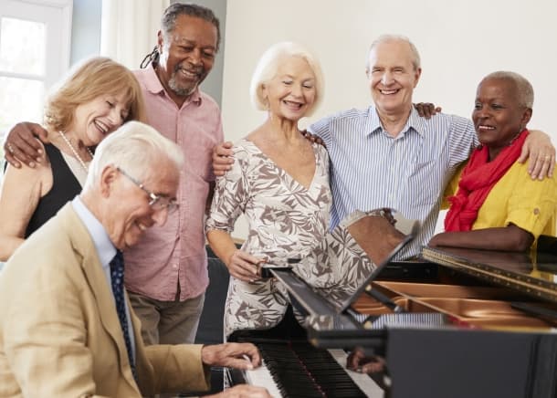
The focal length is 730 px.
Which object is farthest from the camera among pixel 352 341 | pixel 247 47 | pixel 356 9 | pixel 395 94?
pixel 247 47

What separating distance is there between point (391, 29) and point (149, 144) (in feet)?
9.59

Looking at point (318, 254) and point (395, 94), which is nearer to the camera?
point (318, 254)

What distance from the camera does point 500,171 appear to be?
7.80 ft

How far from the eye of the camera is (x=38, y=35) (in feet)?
16.8

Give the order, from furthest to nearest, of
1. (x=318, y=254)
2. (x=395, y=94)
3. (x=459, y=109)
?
(x=459, y=109)
(x=395, y=94)
(x=318, y=254)

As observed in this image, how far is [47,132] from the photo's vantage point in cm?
227

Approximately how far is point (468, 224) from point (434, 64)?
178cm

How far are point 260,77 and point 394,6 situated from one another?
2.07 meters

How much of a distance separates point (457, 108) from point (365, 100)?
82 cm

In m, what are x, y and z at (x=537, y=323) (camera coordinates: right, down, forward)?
(0.62, 0.30, 1.75)

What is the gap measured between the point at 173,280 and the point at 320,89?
33.9 inches

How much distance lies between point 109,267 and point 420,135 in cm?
137

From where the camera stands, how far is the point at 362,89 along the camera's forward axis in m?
4.59

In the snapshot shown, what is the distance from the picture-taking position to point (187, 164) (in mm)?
2715

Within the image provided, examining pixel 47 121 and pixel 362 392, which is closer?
pixel 362 392

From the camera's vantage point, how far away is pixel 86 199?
5.56ft

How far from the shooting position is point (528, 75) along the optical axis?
3477mm

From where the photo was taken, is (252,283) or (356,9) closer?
(252,283)

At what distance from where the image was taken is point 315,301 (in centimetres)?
159

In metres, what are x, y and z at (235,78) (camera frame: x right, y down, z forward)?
(-0.33, -0.92, 5.58)

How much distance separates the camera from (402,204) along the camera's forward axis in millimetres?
2627

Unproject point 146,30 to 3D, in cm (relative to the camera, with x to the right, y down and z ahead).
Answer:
(-91, -116, 502)
